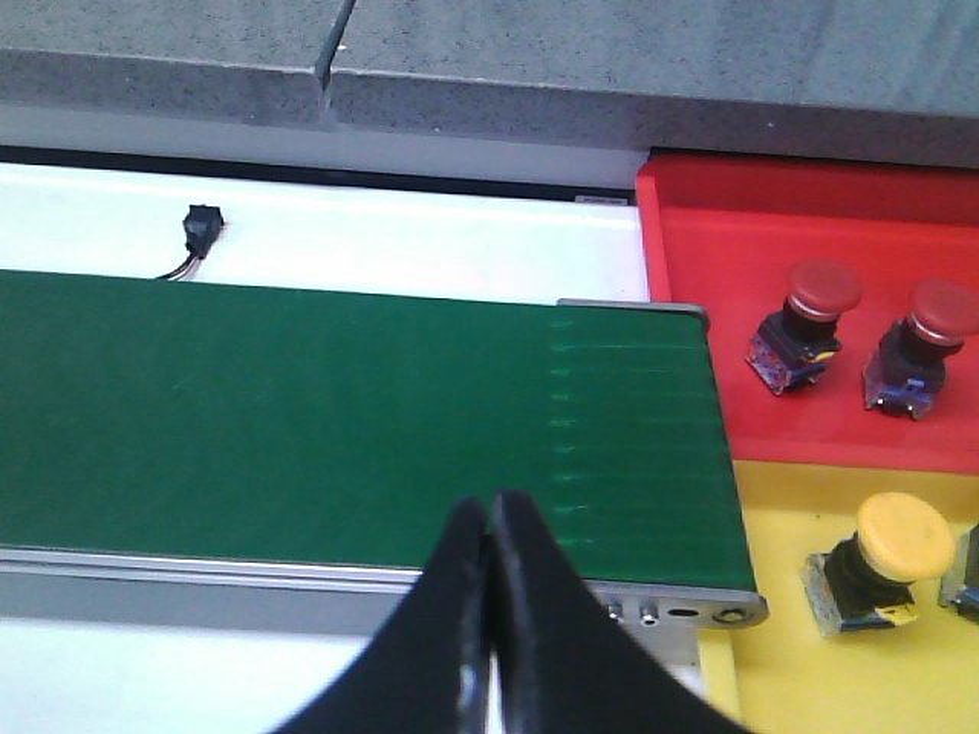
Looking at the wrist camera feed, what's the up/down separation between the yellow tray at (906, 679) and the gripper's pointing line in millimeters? down: 186
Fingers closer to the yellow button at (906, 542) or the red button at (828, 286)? yellow button
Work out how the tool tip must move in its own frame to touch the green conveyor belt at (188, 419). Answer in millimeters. left: 136, down: 76, forward: 205
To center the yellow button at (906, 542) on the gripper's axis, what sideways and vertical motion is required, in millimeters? right: 162, down: 106
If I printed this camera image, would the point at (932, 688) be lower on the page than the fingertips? yes
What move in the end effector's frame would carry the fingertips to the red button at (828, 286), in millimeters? right: 173, down: 37, forward: 283
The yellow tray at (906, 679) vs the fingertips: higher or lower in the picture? lower
